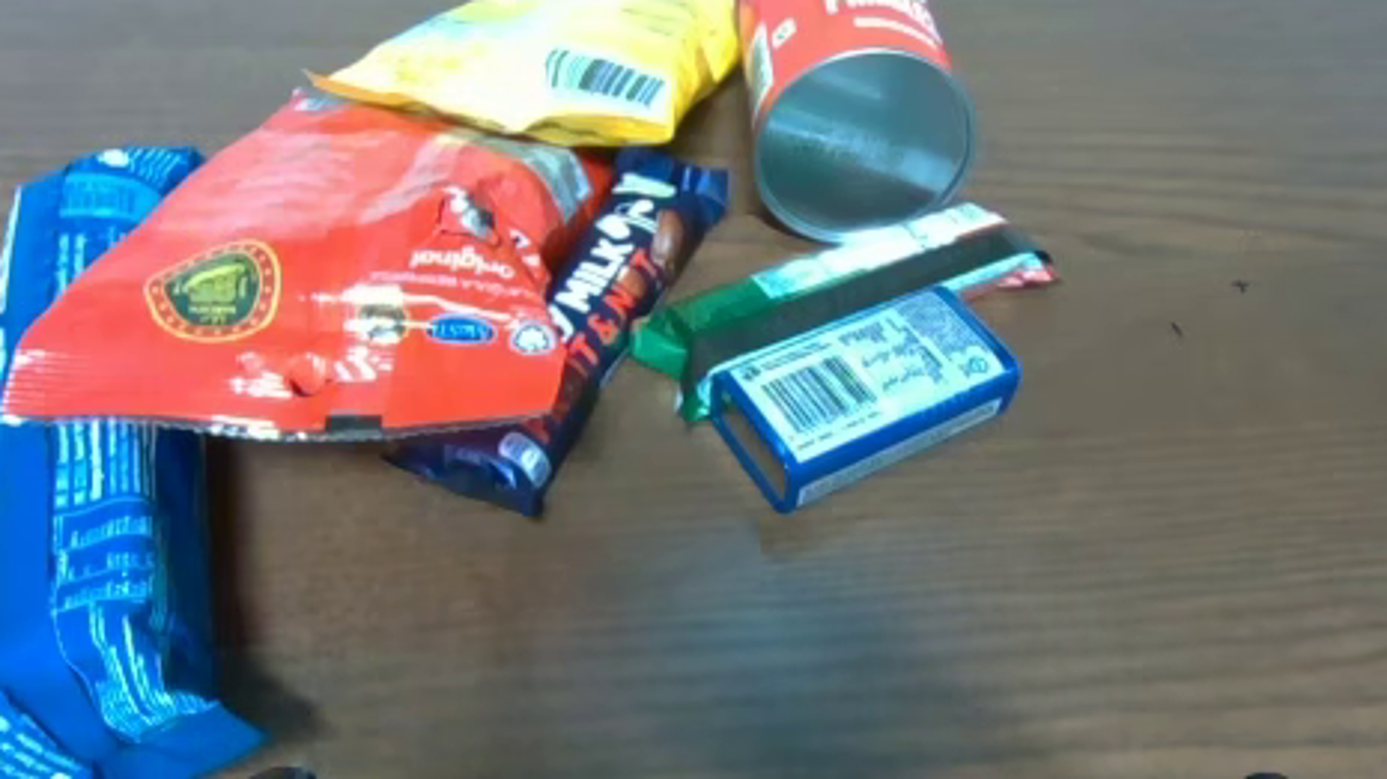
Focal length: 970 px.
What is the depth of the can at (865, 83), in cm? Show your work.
Physical size ≈ 5.9 cm
Endpoints: (749, 97), (954, 74)
Size in pixels = √((954 − 749)² + (97 − 74)²) = 206 px
Depth = focal length × physical size / size in pixels = 970 × 5.9 / 206 = 27.8 cm
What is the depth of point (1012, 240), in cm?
31.1
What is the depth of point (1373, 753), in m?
0.228
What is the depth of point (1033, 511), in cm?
26.3
